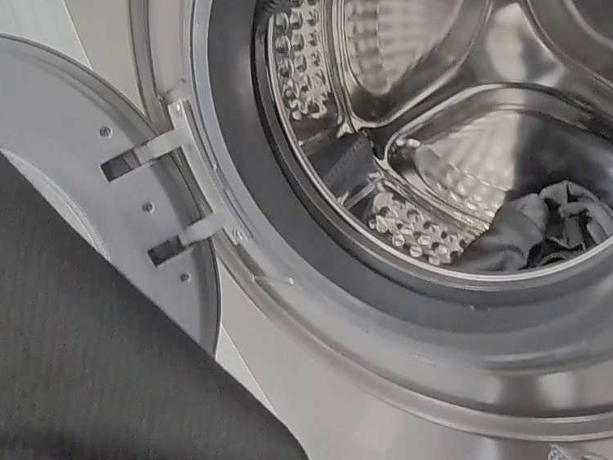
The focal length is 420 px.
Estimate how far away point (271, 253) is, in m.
0.34
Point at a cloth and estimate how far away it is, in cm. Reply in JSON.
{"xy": [543, 228], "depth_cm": 36.8}
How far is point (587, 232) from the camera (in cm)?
37.2
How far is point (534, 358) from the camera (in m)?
0.23
